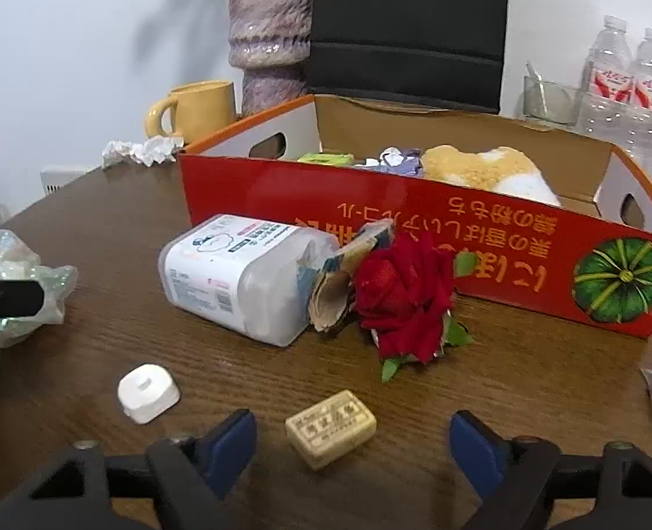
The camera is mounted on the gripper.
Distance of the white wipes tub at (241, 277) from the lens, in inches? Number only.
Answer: 8.0
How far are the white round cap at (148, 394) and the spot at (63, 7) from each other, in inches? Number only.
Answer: 44.5
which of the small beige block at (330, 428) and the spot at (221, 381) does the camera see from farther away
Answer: spot at (221, 381)
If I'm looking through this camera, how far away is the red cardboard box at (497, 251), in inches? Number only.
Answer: 9.0
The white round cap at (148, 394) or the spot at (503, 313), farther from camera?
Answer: spot at (503, 313)
